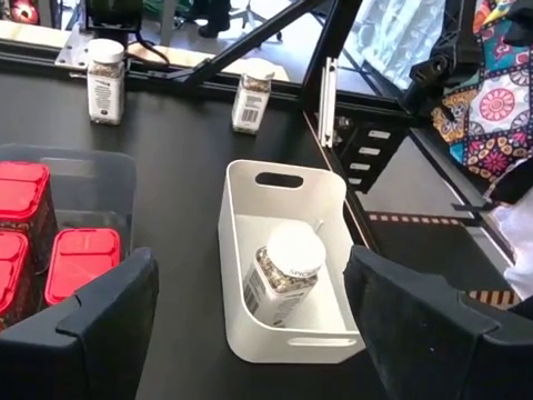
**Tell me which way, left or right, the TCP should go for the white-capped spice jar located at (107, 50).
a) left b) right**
a)

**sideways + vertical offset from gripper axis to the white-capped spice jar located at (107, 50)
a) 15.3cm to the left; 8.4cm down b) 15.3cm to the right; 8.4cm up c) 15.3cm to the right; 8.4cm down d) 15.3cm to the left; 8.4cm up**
d)

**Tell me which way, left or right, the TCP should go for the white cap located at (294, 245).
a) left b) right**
b)

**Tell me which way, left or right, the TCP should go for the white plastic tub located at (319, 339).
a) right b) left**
a)

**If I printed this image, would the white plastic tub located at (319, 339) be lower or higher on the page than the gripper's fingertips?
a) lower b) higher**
a)

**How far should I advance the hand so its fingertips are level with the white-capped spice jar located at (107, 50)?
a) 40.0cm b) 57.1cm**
a)

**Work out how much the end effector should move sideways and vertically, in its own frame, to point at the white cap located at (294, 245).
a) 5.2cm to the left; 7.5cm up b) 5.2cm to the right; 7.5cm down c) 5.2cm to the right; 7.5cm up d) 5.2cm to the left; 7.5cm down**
b)

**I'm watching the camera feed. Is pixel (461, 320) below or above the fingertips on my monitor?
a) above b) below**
b)

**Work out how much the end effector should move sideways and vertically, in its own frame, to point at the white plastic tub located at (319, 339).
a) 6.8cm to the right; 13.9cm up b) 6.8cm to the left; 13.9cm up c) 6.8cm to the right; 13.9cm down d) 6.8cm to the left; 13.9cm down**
c)

